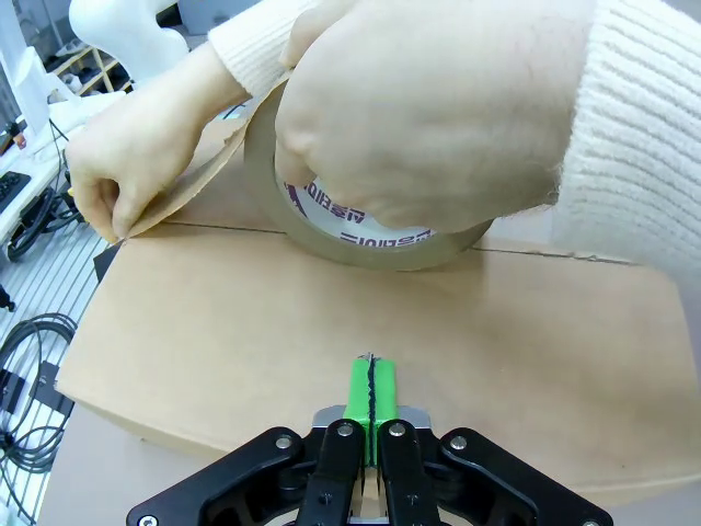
Input: More than 10 cm between the camera and the tape roll at (378, 255)?
Output: Yes.
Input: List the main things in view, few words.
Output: cardboard box, tape roll, two hands, gripper, cables
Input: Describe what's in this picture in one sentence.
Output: Two hands in white knit sleeves are taping a cardboard box with a roll of brown tape, with a black gripper with green fingertips in the foreground.
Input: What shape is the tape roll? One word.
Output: Round
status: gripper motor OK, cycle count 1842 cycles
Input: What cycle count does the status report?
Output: 1842 cycles
